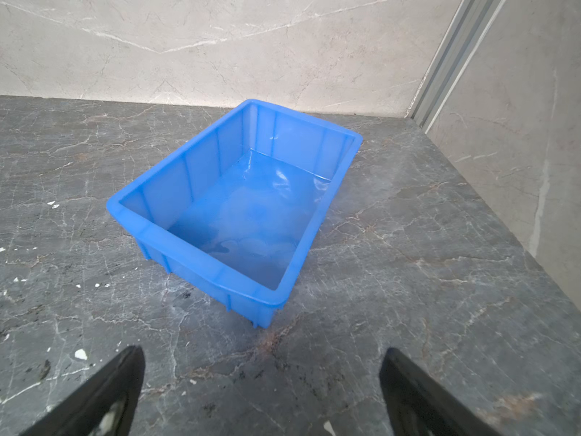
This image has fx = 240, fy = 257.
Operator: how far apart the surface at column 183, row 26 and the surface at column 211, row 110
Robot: The distance from the surface at column 183, row 26 to the surface at column 211, row 110 is 109 millimeters.
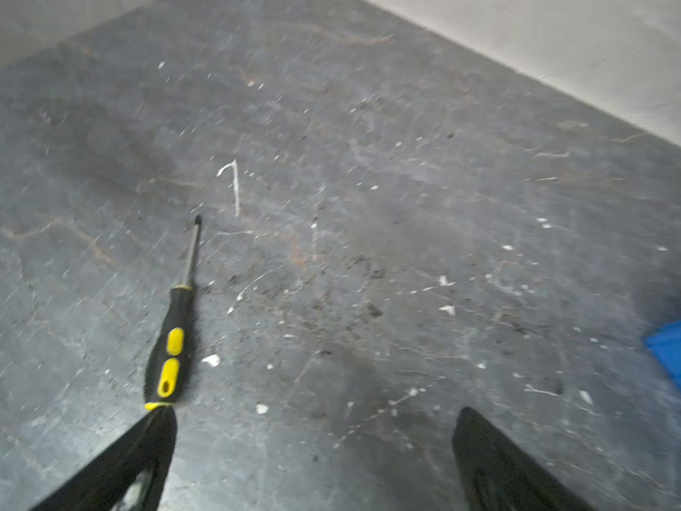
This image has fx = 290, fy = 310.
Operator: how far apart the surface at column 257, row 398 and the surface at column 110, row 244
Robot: The distance from the surface at column 257, row 398 to the surface at column 110, row 244 is 189 millimeters.
